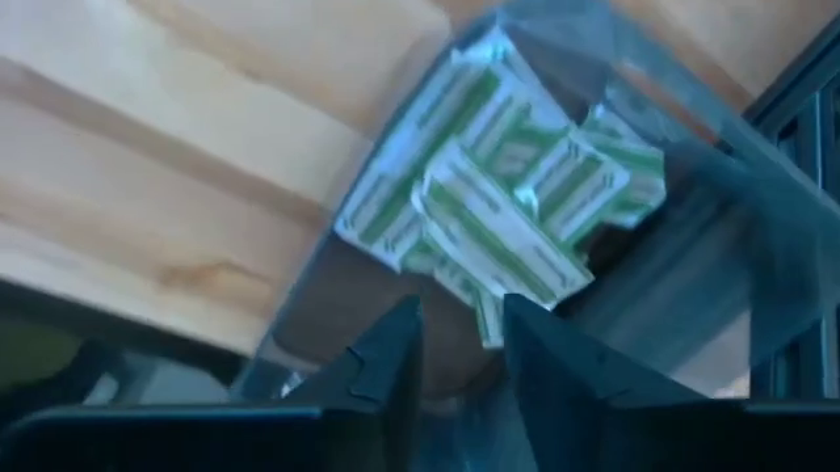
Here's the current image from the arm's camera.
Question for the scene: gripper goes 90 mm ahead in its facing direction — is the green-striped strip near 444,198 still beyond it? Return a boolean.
false

